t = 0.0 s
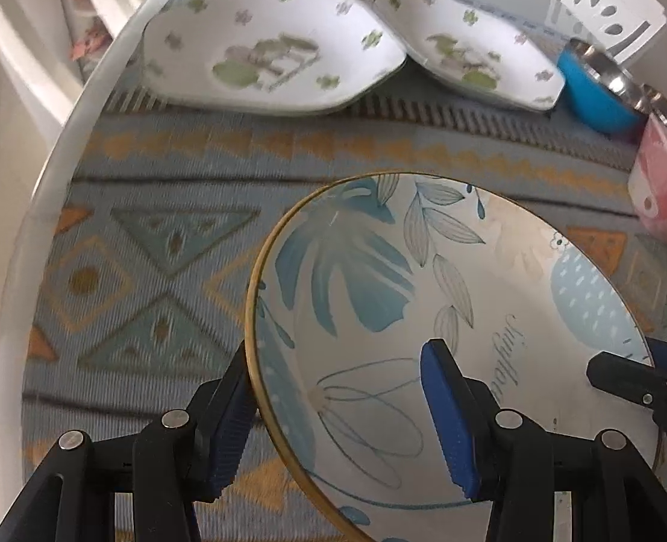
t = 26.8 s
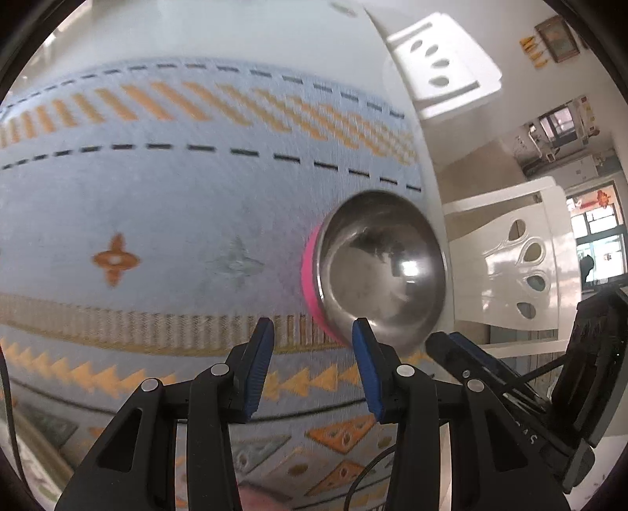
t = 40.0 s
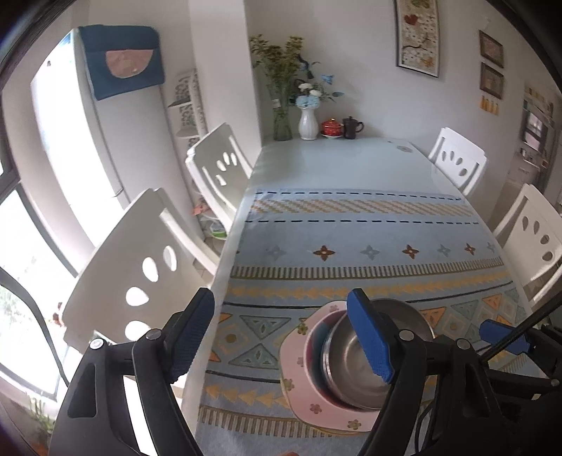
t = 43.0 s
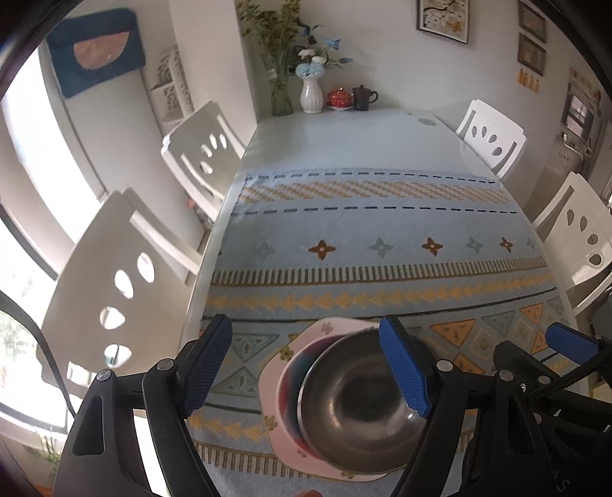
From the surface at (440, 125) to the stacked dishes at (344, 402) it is 103 cm.
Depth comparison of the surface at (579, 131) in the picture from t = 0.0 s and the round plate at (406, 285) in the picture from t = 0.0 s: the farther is the surface at (579, 131) in the picture from t = 0.0 s.
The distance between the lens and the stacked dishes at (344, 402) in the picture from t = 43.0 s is 16 cm.
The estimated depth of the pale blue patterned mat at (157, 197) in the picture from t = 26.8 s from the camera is 16 cm.
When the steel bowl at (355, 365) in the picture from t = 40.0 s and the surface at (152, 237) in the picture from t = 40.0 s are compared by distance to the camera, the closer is the steel bowl at (355, 365) in the picture from t = 40.0 s.
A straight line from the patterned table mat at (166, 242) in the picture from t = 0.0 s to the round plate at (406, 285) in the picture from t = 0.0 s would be 12 cm long.
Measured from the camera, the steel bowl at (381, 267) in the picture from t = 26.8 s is 19 cm away.
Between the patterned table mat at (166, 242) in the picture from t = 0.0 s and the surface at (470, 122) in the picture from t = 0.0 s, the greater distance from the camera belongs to the surface at (470, 122) in the picture from t = 0.0 s.
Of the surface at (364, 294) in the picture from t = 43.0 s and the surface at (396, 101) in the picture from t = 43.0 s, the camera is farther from the surface at (396, 101) in the picture from t = 43.0 s.
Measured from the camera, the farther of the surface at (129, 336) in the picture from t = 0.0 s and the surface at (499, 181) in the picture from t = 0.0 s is the surface at (499, 181) in the picture from t = 0.0 s.
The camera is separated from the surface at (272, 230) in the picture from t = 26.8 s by 19 cm.
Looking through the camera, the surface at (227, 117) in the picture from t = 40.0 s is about 83 cm away.
